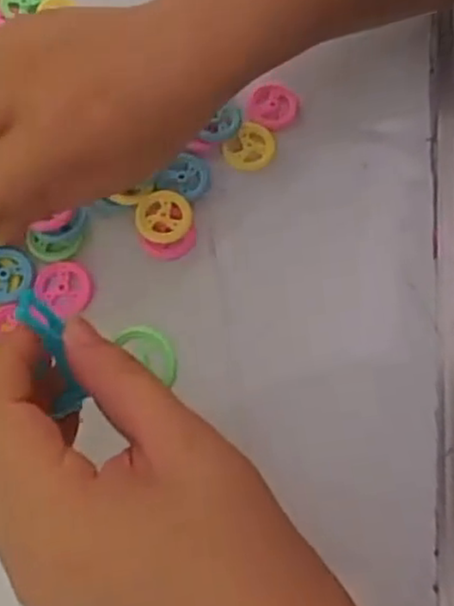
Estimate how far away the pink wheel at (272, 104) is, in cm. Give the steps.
Edge pixels: (245, 107), (299, 107)
Physical size: about 3.2 cm
Size in pixels = 299 - 245 = 54 px
Focal length: about 660 px
Depth = focal length * physical size / size in pixels = 660 * 3.2 / 54 = 39.1 cm
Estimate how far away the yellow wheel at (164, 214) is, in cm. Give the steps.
Edge pixels: (134, 218), (193, 218)
Physical size: about 3.2 cm
Size in pixels = 193 - 134 = 59 px
Depth = focal length * physical size / size in pixels = 660 * 3.2 / 59 = 35.8 cm
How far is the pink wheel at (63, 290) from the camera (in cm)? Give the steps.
Edge pixels: (33, 288), (93, 288)
Physical size: about 3.1 cm
Size in pixels = 93 - 33 = 60 px
Depth = focal length * physical size / size in pixels = 660 * 3.1 / 60 = 34.1 cm
